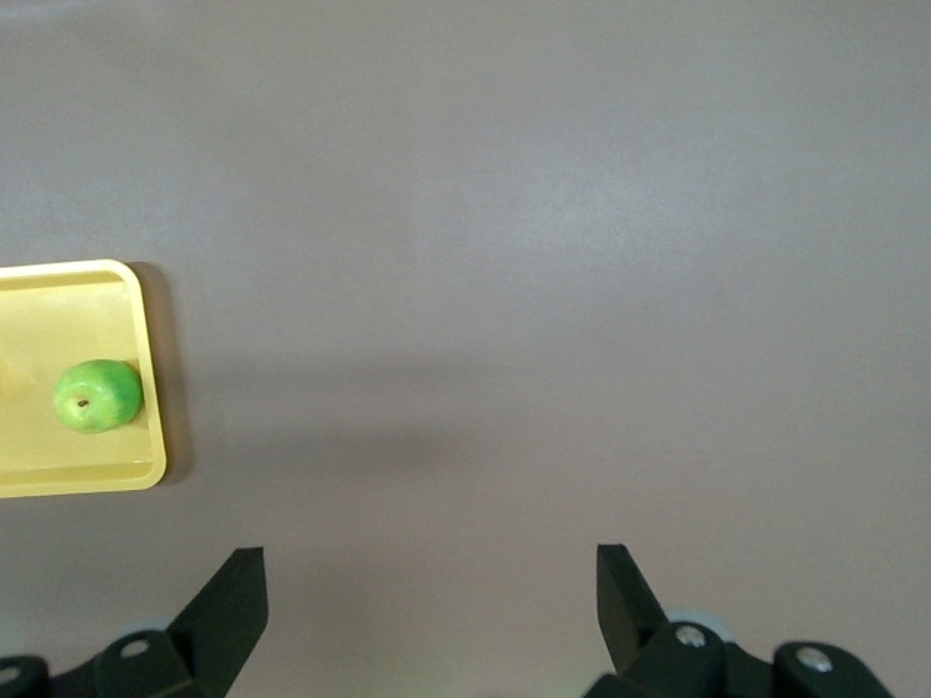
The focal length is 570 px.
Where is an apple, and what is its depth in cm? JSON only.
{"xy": [98, 393], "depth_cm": 59.1}
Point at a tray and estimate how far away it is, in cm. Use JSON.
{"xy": [69, 313], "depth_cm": 65.2}
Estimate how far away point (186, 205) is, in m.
0.629
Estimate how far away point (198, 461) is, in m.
0.670
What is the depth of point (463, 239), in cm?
61.6
